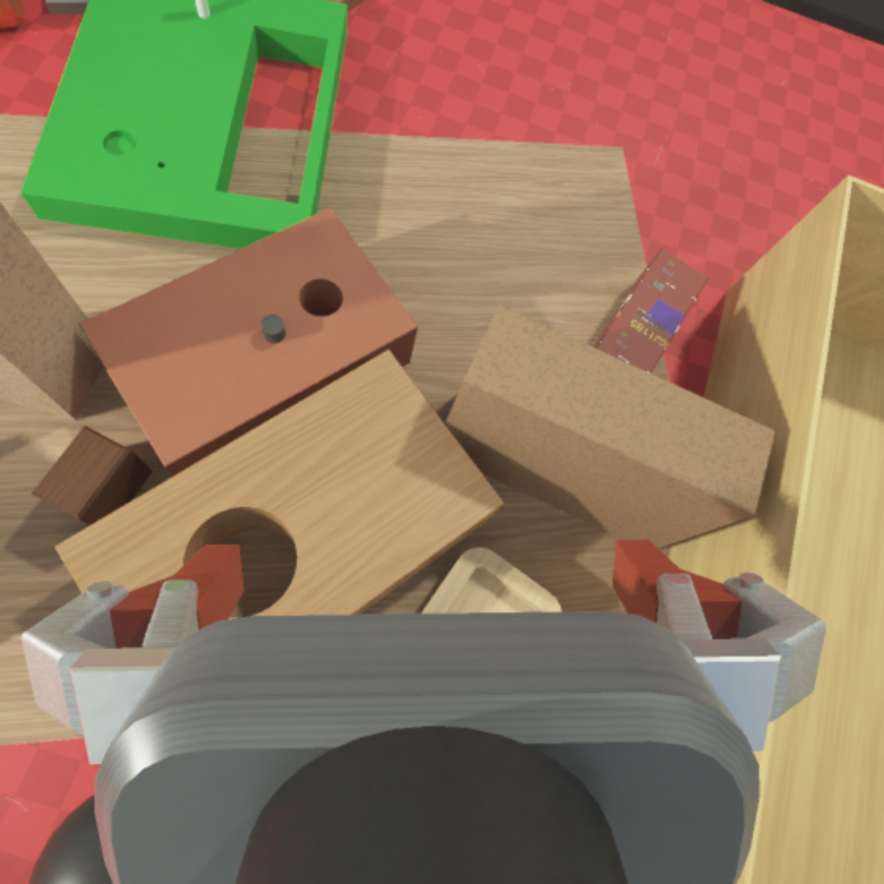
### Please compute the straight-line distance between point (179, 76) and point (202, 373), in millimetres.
194

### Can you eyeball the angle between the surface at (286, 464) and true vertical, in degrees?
90

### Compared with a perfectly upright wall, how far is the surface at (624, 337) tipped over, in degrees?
90

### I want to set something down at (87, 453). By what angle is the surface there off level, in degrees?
0

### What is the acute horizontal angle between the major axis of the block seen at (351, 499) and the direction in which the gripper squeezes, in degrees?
36

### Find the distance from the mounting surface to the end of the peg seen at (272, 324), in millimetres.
9

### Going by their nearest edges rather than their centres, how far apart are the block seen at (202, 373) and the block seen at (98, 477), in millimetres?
8

